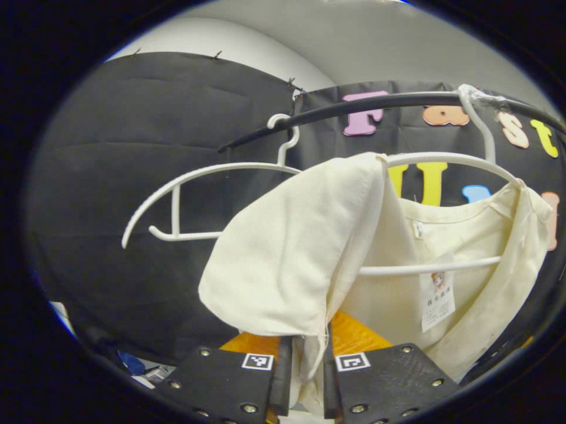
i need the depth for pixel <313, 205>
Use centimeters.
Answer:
9 cm
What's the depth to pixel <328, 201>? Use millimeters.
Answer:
82 mm
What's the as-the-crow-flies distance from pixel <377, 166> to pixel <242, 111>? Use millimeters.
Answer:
1122 mm
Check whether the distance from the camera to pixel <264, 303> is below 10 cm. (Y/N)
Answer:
Y
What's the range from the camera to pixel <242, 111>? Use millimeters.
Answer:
949 mm
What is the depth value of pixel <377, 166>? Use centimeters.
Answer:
8 cm
